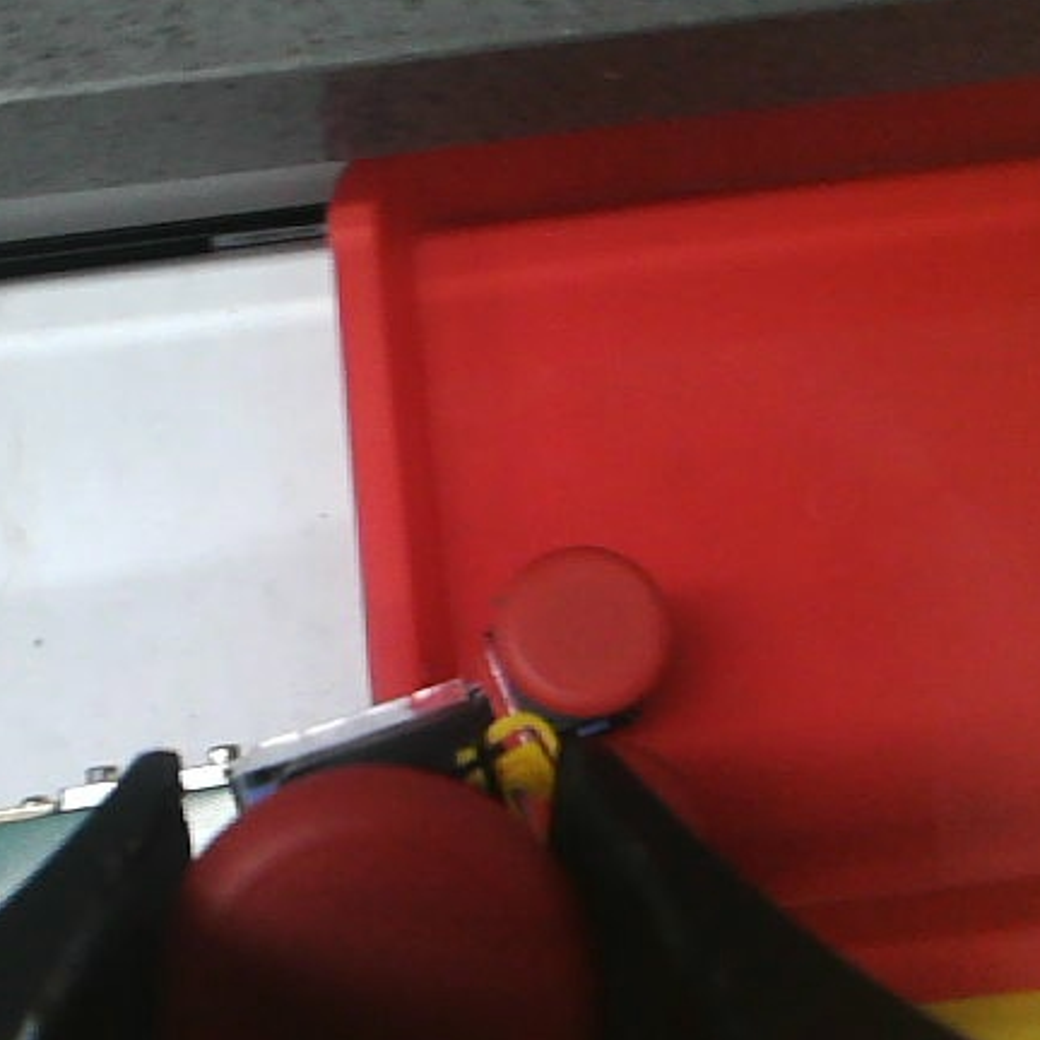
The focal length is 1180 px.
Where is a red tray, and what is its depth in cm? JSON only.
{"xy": [841, 398], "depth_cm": 34.8}
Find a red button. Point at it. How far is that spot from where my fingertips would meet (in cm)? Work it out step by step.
Where the fingertips would meet: at (396, 841), depth ≈ 11.7 cm
Red button: at (583, 634), depth ≈ 25.5 cm
Ahead = object depth - fingertip depth = 25.5 - 11.7 = 13.8 cm
Right of the fingertips ≈ 4.4 cm
Down from the fingertips ≈ -0.6 cm
Distance = √(ahead² + right² + down²) = √(13.8² + 4.4² + (-0.6)²) = 14.5 cm
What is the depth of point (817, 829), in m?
0.310
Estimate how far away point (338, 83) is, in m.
0.292
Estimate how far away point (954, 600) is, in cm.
32.7
